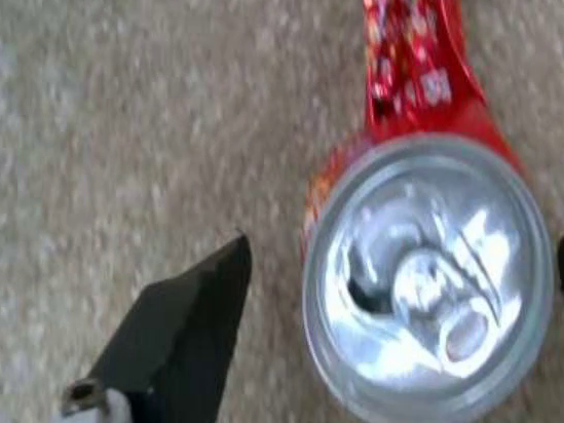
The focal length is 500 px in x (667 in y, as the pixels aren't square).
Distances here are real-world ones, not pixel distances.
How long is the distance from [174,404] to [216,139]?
0.068 metres

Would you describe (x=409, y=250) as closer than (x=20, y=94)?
Yes

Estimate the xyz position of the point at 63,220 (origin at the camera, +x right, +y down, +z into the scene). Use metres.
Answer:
(-0.060, 0.002, 0.152)

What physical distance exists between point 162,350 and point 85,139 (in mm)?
77

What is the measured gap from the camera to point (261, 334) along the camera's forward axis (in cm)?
13.9

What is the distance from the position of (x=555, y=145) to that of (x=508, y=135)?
0.042 feet

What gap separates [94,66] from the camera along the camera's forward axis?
153 mm

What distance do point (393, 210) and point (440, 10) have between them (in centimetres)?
3.8

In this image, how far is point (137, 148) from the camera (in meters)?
0.149

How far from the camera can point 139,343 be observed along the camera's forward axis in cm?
9.5

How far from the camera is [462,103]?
0.118 meters

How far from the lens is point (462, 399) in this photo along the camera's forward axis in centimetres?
10.9

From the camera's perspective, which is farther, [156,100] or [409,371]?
[156,100]

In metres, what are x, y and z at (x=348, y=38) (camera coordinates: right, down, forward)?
(0.019, -0.035, 0.139)

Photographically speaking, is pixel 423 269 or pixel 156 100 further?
pixel 156 100

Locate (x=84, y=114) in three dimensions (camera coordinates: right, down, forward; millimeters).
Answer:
(-54, -20, 153)

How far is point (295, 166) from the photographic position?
5.53 inches

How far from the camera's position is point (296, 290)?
0.452 ft

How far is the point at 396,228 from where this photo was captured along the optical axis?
116 millimetres

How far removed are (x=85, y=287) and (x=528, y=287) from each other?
0.387 ft

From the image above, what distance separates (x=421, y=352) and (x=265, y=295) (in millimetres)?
47
